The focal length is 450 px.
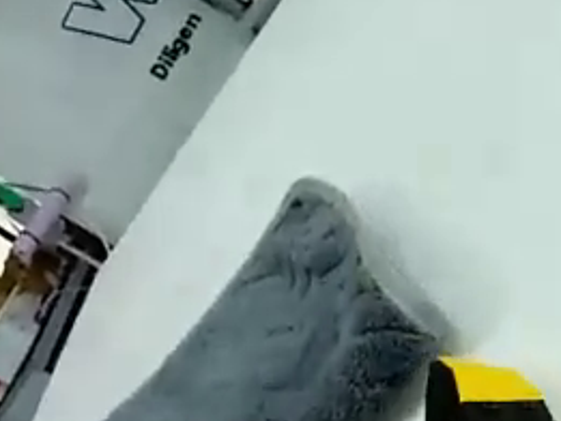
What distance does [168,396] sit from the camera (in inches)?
10.60

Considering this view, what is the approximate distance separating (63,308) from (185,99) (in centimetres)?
147.5

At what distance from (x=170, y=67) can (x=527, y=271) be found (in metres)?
2.705

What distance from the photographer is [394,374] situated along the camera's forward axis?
13.3 cm

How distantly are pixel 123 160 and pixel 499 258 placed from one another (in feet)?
9.376

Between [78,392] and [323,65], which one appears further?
[78,392]

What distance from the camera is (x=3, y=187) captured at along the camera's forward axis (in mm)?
2352

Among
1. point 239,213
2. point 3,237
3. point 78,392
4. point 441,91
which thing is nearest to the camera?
point 441,91

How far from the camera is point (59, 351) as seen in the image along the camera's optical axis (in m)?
2.230

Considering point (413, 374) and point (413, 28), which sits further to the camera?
point (413, 28)

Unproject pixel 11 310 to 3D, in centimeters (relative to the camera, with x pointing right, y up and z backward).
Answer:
(-149.5, -62.8, -224.0)

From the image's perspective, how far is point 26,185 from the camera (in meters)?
2.441

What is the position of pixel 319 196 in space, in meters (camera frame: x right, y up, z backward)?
(0.020, 0.007, -0.232)

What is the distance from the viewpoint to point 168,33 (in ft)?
8.140

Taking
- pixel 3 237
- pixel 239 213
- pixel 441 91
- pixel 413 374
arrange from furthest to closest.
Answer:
1. pixel 3 237
2. pixel 239 213
3. pixel 441 91
4. pixel 413 374

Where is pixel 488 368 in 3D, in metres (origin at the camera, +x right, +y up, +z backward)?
(0.053, -0.040, -0.100)

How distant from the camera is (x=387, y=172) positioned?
0.243 m

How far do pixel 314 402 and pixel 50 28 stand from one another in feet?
9.355

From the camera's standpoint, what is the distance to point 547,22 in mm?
170

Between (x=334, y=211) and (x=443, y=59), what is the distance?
116mm

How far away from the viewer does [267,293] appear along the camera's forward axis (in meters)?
0.243

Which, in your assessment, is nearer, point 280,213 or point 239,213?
point 280,213

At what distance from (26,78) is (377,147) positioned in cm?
282.3
